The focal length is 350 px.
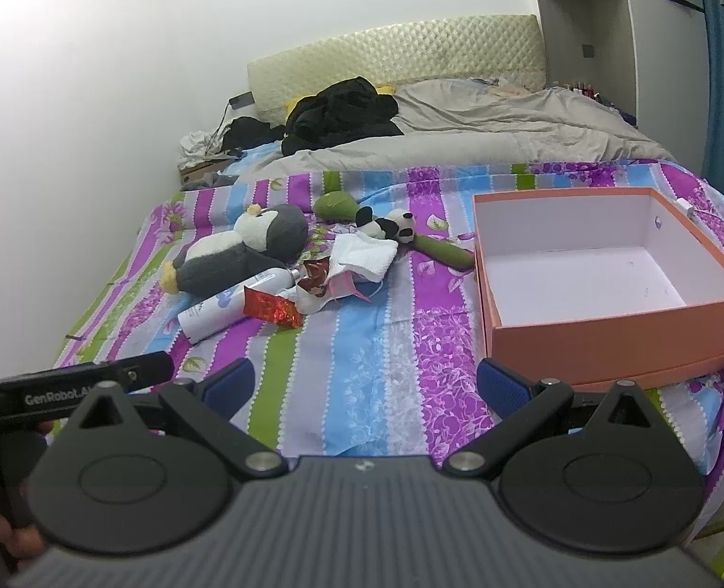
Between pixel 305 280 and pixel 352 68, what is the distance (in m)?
1.75

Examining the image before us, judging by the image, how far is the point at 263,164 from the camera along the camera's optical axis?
1116 mm

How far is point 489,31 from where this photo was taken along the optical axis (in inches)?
57.60

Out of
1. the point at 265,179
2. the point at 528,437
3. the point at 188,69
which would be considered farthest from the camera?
the point at 188,69

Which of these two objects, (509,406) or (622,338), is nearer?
(509,406)

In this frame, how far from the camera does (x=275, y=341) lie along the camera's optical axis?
0.50m

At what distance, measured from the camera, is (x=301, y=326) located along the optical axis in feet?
1.76

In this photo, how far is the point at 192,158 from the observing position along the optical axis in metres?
1.76

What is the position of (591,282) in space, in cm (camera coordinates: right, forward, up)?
(35.0, 44.6, 1.5)

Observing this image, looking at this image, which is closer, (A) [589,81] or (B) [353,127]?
(B) [353,127]

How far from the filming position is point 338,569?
37 millimetres

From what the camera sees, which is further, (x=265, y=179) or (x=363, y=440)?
(x=265, y=179)

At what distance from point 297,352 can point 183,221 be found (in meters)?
0.73

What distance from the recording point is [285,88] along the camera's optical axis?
1.82m

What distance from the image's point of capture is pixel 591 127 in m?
0.80

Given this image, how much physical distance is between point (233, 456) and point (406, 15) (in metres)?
2.24

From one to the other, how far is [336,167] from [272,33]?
62.59 inches

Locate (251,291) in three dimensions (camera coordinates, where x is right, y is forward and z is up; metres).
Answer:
(-0.174, 0.529, 0.004)

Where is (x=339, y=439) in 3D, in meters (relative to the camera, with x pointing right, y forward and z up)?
(-0.024, 0.353, -0.159)

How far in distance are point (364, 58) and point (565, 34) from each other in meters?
1.28

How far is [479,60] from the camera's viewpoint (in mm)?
1577

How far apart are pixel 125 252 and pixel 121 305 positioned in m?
0.86

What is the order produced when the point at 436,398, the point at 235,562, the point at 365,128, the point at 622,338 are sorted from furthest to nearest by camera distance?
the point at 365,128
the point at 436,398
the point at 622,338
the point at 235,562
